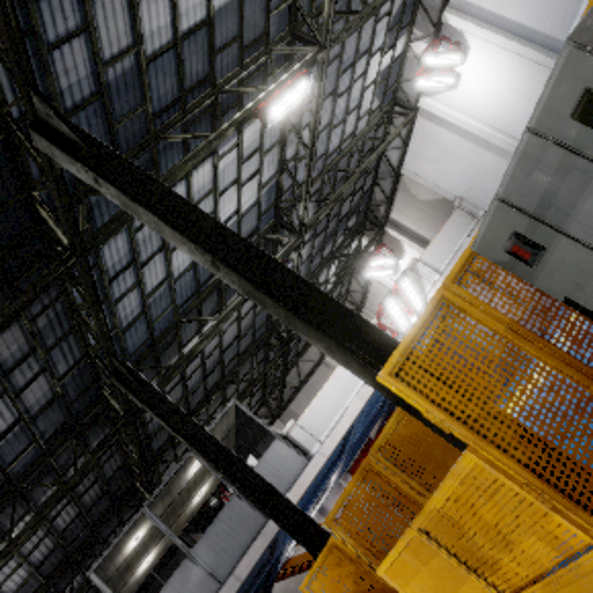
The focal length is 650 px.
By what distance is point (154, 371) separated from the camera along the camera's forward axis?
67.0 feet

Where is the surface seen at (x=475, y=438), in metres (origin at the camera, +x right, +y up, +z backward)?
(1.22, -0.90, -4.85)

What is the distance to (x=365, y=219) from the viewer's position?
31306 millimetres

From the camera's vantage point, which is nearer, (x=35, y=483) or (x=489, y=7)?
(x=35, y=483)

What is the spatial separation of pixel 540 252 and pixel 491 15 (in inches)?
700

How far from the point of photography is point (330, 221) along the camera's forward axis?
2700 centimetres

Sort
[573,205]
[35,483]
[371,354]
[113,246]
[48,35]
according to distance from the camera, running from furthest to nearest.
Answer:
[35,483], [113,246], [48,35], [371,354], [573,205]

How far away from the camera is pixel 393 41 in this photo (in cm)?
2150

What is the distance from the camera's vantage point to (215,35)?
12690 mm

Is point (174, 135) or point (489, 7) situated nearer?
point (174, 135)

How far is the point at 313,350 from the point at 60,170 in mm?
27533

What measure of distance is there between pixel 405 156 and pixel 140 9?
17.9m

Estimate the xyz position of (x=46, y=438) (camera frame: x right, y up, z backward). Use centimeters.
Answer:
(-620, -329, -1704)

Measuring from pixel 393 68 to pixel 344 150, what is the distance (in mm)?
3562

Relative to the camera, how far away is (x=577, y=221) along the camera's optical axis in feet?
14.7

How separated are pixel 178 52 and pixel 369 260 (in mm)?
20714

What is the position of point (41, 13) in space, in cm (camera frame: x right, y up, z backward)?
(-374, 414, -880)

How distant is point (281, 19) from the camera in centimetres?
1445

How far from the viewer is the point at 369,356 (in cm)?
708

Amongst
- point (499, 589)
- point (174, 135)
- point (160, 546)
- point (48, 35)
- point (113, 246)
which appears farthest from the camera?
point (160, 546)

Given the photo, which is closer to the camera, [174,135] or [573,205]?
[573,205]

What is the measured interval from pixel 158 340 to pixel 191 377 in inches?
177

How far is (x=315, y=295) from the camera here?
24.3 ft
